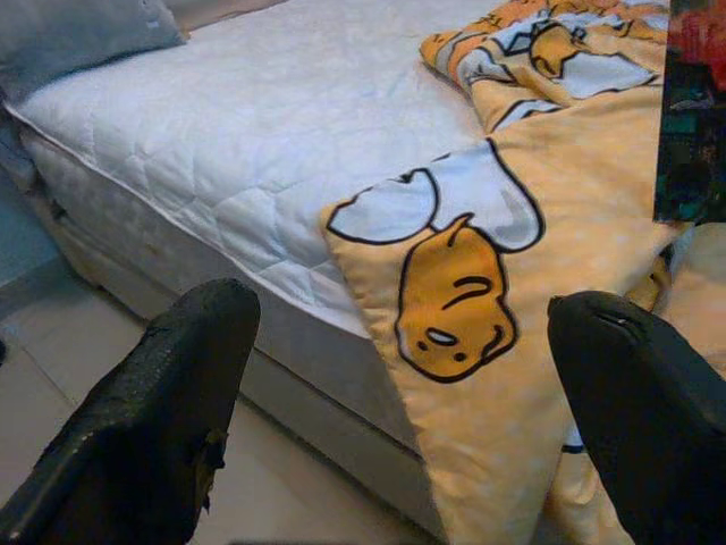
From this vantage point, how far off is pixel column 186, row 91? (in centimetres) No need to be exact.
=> 84 cm.
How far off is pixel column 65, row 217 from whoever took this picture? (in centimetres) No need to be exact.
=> 109 cm.
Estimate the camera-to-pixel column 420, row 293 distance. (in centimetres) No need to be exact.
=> 42 cm.
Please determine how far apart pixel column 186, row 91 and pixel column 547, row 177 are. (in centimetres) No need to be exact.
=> 70 cm.
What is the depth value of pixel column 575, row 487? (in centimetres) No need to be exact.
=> 32 cm.
